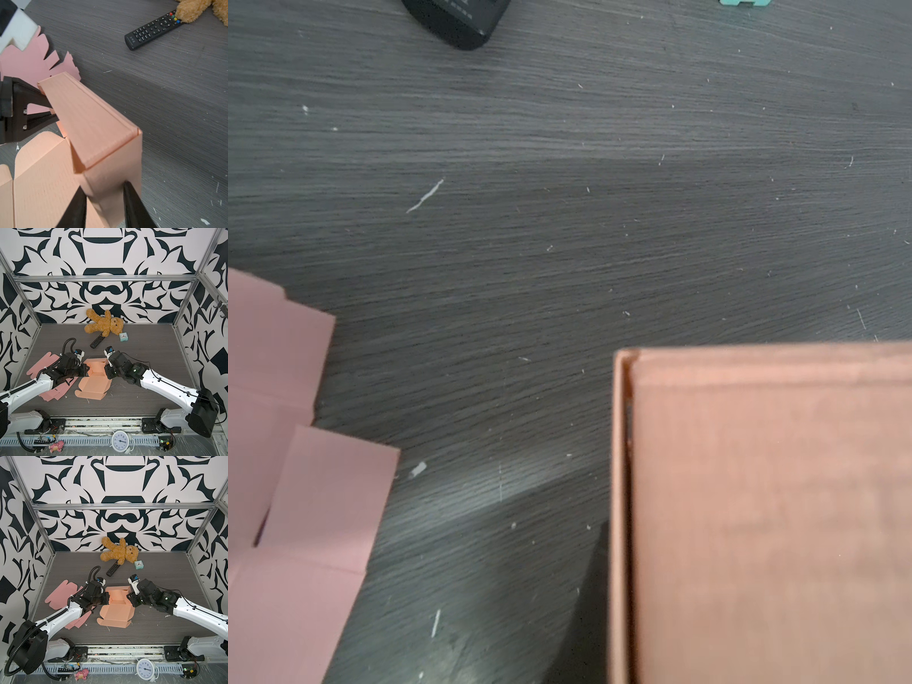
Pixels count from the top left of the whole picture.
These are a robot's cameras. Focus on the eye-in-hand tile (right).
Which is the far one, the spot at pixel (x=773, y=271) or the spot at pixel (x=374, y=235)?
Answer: Looks like the spot at pixel (x=773, y=271).
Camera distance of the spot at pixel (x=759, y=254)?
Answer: Around 24.9 cm.
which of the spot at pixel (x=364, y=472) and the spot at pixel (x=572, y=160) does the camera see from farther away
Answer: The spot at pixel (x=572, y=160) is further.
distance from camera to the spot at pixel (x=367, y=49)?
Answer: Its depth is about 19.6 cm.
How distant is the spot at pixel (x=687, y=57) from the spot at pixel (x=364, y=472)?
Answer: Roughly 30.1 cm in a straight line.
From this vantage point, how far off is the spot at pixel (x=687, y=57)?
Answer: Somewhere near 25.7 cm.
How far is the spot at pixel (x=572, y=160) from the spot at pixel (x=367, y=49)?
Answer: Estimated: 10.6 cm.
